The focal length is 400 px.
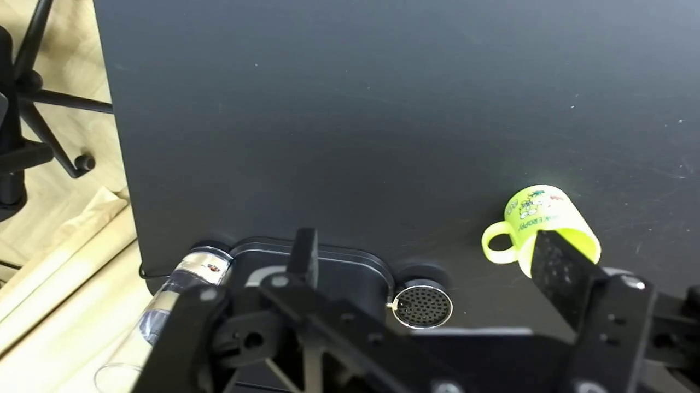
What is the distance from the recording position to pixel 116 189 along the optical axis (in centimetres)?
176.3

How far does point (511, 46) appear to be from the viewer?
441 mm

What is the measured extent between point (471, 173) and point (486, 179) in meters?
0.023

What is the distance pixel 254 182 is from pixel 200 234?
146mm

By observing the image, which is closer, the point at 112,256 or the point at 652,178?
the point at 652,178

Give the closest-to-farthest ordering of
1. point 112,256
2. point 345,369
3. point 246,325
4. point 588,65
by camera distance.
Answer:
1. point 345,369
2. point 246,325
3. point 588,65
4. point 112,256

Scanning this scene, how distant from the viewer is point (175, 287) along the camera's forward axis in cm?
56.8

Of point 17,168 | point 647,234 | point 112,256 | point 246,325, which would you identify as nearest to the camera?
point 246,325

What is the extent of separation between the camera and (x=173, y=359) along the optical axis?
3.34 inches

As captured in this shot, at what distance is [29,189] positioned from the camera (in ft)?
5.987

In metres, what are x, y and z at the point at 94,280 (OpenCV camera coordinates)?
(-0.683, 0.219, 1.064)

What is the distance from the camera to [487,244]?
53.5cm

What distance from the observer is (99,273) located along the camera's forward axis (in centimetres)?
108.4

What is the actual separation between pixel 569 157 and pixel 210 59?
0.457 metres

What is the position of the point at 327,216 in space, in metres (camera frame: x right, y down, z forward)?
(-0.036, 0.027, 0.590)

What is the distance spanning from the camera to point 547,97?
464mm

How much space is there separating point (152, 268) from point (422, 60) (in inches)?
22.01

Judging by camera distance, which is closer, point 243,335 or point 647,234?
point 243,335

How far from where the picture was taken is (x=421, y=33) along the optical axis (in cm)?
44.5

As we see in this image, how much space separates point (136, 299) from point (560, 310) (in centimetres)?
112.0

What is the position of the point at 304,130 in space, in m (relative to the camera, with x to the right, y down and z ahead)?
(-0.063, -0.089, 0.523)

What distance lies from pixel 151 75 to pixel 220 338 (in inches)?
19.74
